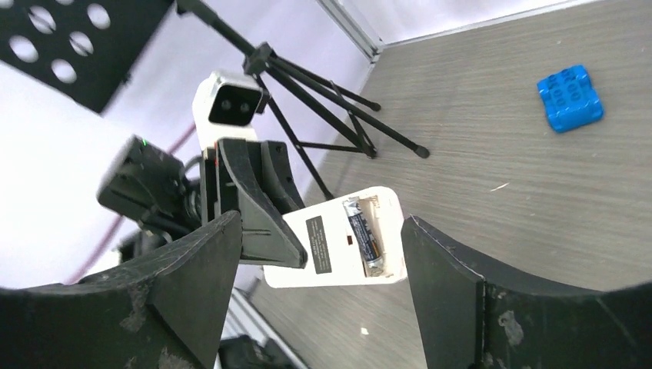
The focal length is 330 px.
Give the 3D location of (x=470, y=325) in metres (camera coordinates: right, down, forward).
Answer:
(0.034, 0.034, 0.079)

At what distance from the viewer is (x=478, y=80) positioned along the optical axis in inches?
23.26

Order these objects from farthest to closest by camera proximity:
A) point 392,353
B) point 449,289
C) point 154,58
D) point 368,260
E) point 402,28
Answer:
1. point 402,28
2. point 154,58
3. point 392,353
4. point 368,260
5. point 449,289

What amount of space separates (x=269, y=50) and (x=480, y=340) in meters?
0.491

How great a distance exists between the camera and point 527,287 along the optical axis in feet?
0.225

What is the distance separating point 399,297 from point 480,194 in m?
0.193

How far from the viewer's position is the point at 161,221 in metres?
0.330

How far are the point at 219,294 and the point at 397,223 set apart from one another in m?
0.101

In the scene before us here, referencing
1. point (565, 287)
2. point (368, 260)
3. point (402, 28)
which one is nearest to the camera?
point (565, 287)

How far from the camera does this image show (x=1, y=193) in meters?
0.538

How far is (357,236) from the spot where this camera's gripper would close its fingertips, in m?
0.047

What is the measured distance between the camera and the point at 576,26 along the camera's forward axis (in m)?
0.507

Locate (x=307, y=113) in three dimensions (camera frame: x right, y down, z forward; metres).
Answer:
(-0.052, -0.186, 0.858)

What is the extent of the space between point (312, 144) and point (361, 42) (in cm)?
42.3

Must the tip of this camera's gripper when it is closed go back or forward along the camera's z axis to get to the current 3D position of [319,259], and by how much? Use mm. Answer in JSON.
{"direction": "forward", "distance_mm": 66}

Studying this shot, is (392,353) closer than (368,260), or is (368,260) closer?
(368,260)

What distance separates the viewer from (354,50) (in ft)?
3.009

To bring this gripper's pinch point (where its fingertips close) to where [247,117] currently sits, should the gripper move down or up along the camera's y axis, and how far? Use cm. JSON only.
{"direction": "up", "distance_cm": 8.0}

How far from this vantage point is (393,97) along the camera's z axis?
29.14 inches

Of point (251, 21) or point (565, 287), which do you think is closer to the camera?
point (565, 287)

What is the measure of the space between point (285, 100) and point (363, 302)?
51.4 cm

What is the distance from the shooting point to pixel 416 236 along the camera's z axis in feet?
0.418

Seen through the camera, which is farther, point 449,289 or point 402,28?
point 402,28

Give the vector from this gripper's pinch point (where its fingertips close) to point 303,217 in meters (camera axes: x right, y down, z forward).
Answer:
(-0.014, 0.005, 0.078)

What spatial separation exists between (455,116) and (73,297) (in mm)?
615

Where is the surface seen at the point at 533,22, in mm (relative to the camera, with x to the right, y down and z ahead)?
(355, -282, 568)

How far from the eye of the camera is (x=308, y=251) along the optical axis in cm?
22.3
